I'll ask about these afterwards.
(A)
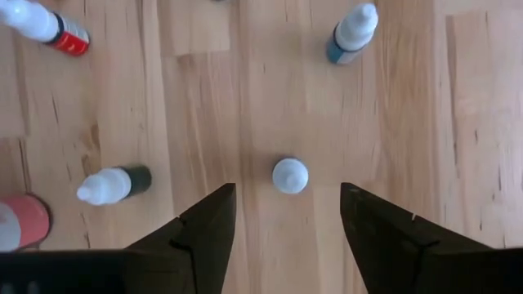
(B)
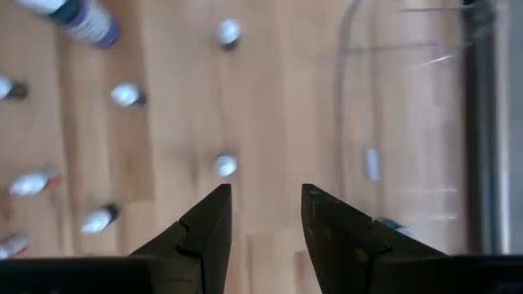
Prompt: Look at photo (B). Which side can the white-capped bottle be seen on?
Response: left

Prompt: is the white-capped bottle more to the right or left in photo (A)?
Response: right

